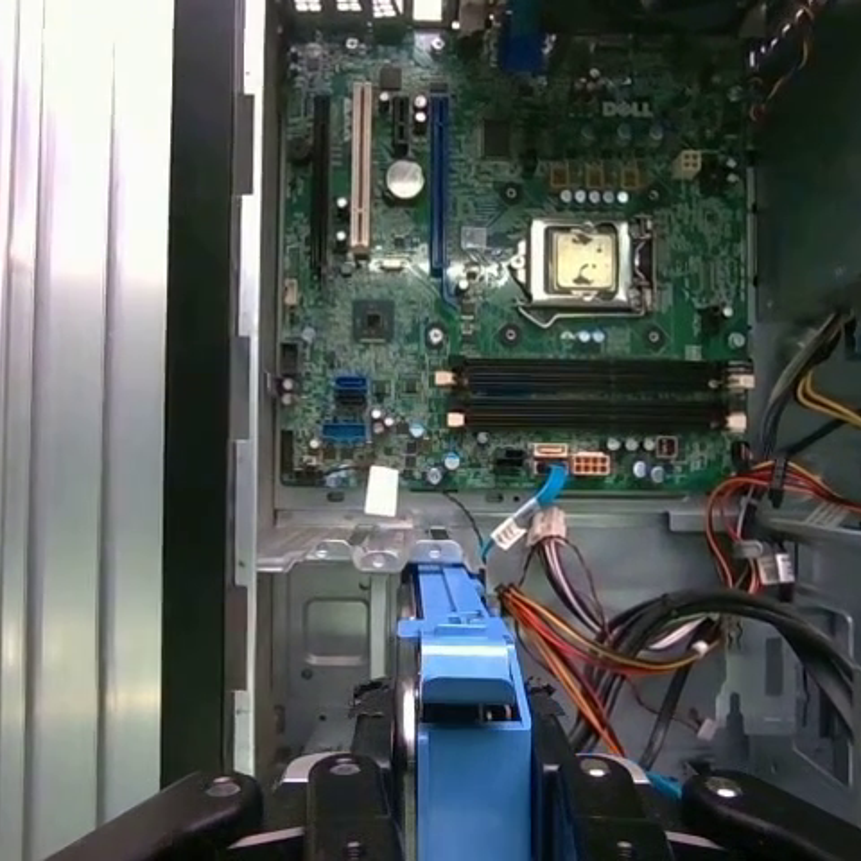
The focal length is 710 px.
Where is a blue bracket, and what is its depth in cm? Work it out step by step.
Pixel: (474, 752)
Edge pixels: (418, 717), (527, 708)
Size in pixels = √((527 − 418)² + (717 − 708)²) = 109 px
Actual size ≈ 2.0 cm
Depth = focal length × actual size ÷ size in pixels = 710 × 2.0 ÷ 109 = 13.0 cm
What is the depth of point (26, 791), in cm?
38.4
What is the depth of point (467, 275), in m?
0.373
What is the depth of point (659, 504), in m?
0.380
